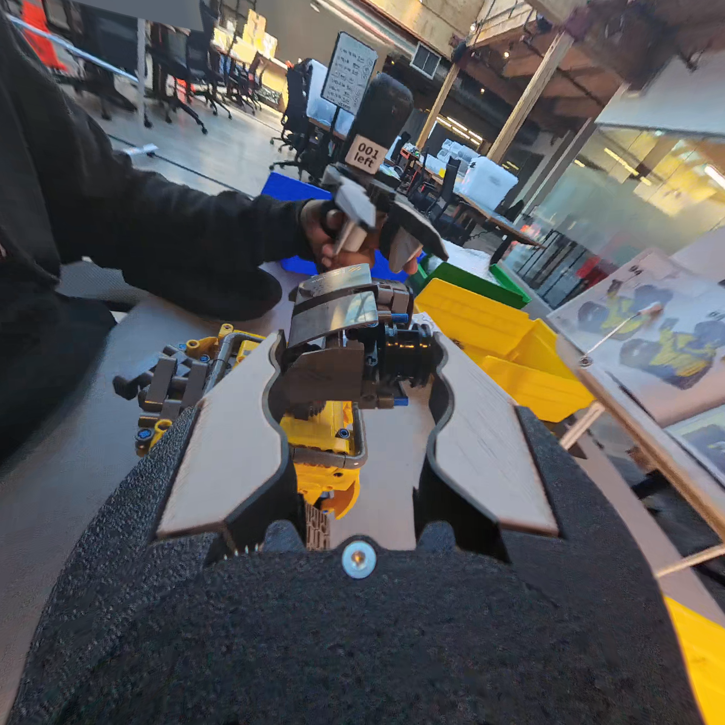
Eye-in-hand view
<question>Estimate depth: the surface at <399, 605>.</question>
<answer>approximately 4.6 cm</answer>
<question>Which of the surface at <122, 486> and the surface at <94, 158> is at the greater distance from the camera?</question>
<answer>the surface at <94, 158></answer>
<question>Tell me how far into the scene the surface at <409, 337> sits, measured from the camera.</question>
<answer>approximately 13.5 cm</answer>
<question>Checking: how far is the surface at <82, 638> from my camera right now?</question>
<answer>approximately 4.6 cm</answer>
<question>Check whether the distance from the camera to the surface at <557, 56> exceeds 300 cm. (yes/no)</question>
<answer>yes</answer>
